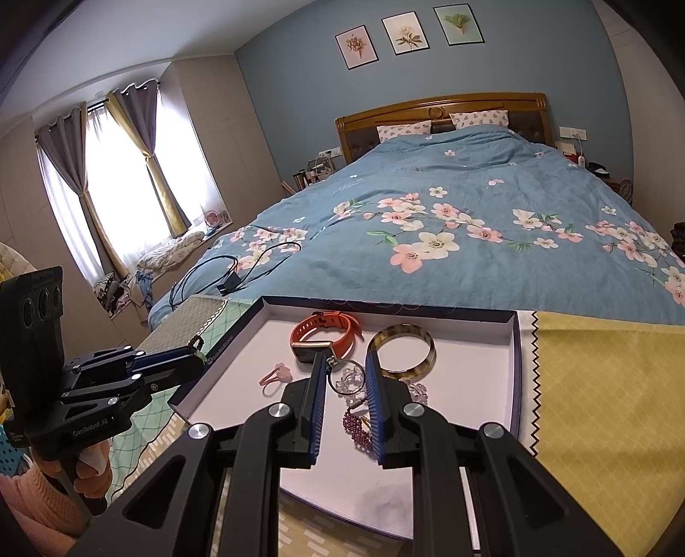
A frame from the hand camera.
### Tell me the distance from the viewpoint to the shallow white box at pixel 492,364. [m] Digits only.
0.19

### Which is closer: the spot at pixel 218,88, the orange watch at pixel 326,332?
orange watch at pixel 326,332

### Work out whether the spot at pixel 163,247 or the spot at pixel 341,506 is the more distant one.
spot at pixel 163,247

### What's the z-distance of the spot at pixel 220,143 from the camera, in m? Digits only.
2.03

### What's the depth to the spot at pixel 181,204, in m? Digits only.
2.13

